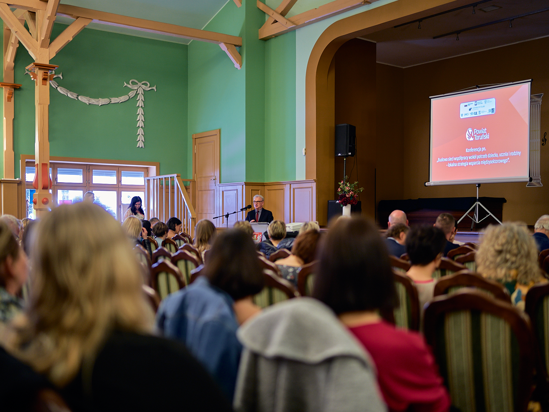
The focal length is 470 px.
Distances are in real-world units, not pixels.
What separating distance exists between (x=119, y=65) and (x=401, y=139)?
728cm

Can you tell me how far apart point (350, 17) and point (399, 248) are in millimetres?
5543

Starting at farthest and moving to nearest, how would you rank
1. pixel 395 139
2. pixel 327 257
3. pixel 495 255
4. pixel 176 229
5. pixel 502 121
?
pixel 395 139, pixel 502 121, pixel 176 229, pixel 495 255, pixel 327 257

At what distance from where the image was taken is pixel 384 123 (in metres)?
12.2

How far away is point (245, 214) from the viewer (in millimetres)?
9419

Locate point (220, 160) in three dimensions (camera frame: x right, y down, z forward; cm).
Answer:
(-115, -97, 1010)

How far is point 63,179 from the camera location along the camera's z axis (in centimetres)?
1016

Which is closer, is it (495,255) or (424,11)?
(495,255)

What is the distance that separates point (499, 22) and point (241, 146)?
5.57 meters

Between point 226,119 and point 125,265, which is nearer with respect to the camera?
point 125,265

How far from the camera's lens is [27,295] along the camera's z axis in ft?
8.00

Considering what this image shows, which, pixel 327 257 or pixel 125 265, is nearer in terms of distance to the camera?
pixel 125 265

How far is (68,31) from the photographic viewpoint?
7747 mm

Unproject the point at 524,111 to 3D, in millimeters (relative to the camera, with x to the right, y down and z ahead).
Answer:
(4021, -1522, 7691)

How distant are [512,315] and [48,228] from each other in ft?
4.27

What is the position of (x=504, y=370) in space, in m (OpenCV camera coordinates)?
(0.73, 0.52, 1.51)

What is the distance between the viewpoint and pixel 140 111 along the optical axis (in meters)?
10.7

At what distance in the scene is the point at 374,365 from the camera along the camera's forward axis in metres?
1.11

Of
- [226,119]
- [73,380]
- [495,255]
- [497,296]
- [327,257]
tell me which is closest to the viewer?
[73,380]

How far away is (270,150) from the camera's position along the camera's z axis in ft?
31.4

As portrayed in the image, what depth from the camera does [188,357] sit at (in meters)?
0.83

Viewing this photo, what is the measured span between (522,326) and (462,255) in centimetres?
221

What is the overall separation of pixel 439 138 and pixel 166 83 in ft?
20.4
